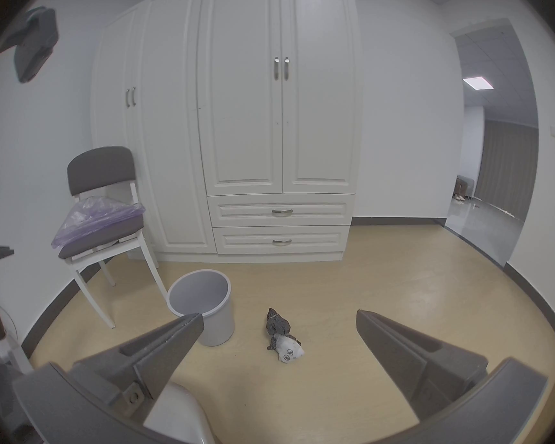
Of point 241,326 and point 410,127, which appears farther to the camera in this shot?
point 410,127

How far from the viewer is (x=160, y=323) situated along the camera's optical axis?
1.920ft

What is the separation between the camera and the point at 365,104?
111.6 cm

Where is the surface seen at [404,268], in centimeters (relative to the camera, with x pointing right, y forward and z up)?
(85.7, 93.0, -30.1)

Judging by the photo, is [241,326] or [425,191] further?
[425,191]

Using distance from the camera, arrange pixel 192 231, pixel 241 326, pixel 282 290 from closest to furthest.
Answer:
pixel 241 326, pixel 282 290, pixel 192 231

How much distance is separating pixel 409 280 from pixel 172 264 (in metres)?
1.535

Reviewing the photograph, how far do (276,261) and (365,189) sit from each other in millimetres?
1050

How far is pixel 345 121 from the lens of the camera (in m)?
0.708

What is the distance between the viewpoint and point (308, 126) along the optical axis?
0.720 m

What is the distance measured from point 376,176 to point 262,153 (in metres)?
1.136

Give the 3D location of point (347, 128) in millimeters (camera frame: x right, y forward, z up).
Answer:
(338, 721, 457)

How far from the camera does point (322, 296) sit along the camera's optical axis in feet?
2.547

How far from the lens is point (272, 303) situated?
74.0cm

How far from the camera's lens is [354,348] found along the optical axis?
506mm

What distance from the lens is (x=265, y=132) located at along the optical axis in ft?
2.389

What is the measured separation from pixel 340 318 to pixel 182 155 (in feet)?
3.554

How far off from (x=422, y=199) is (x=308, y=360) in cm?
188.7

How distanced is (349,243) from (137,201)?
1.469m

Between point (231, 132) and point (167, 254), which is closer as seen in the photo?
point (231, 132)

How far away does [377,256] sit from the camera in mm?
1071

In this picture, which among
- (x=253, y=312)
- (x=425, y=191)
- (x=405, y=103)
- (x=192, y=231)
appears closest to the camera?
(x=253, y=312)

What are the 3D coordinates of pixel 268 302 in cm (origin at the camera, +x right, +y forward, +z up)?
(-4.3, 74.4, -38.5)
